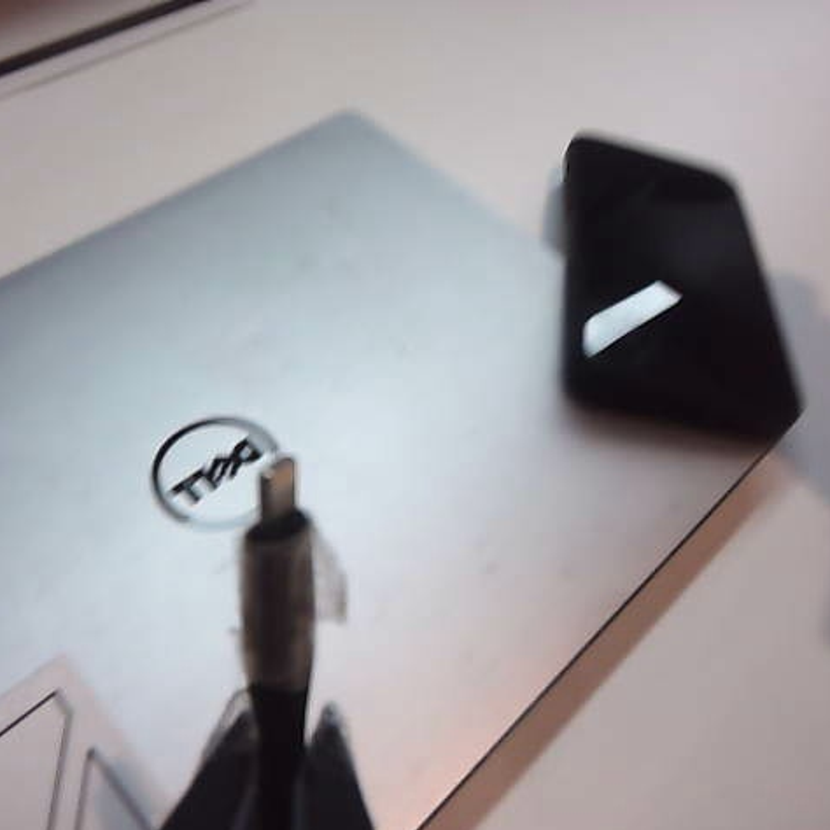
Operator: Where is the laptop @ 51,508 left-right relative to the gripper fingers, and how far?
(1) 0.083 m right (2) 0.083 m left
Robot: (2)
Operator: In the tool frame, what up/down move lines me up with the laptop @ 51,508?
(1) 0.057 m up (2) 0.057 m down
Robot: (2)
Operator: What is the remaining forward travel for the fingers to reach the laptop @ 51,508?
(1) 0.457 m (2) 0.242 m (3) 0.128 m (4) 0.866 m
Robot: (3)
